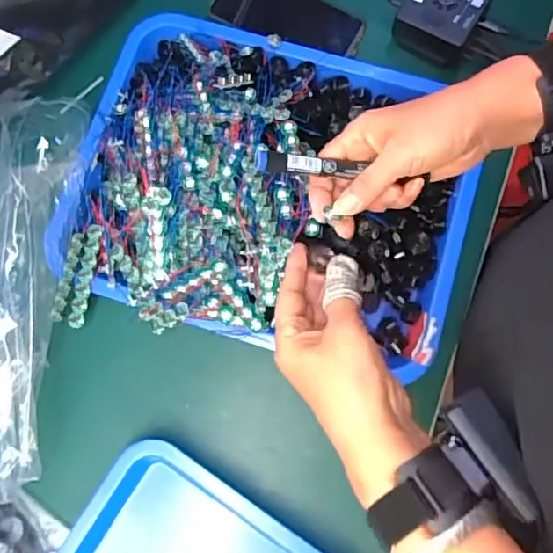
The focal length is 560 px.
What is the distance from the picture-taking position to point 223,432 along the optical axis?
54.6 centimetres

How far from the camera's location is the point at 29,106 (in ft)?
1.740

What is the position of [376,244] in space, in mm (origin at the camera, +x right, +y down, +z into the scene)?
(93, -32, 516)

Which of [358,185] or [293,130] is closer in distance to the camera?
[358,185]

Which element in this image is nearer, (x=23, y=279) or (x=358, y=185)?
(x=358, y=185)

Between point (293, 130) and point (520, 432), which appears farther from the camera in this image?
point (293, 130)

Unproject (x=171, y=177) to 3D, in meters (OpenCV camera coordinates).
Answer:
(-0.092, -0.089, 0.482)

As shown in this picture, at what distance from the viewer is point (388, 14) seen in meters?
0.577

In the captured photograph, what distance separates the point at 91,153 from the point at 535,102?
1.302ft

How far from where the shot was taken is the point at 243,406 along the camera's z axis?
21.50 inches

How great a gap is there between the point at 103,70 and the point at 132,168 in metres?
0.161

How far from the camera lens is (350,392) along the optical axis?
0.337m

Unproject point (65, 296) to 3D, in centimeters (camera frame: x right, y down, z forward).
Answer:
(-19.6, 1.6, 52.5)

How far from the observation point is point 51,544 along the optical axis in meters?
0.536

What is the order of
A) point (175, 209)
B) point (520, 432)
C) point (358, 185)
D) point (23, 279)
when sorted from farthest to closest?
point (23, 279) > point (175, 209) > point (358, 185) > point (520, 432)

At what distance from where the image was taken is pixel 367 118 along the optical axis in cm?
37.8

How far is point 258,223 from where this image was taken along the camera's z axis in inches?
18.90

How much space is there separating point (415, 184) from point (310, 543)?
0.321 meters

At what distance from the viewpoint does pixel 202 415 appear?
1.799ft

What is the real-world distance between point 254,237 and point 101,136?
0.189 m

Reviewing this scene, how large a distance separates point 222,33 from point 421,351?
374 millimetres

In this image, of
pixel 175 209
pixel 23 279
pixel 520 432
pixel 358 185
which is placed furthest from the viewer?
pixel 23 279

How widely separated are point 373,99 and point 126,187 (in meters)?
0.265
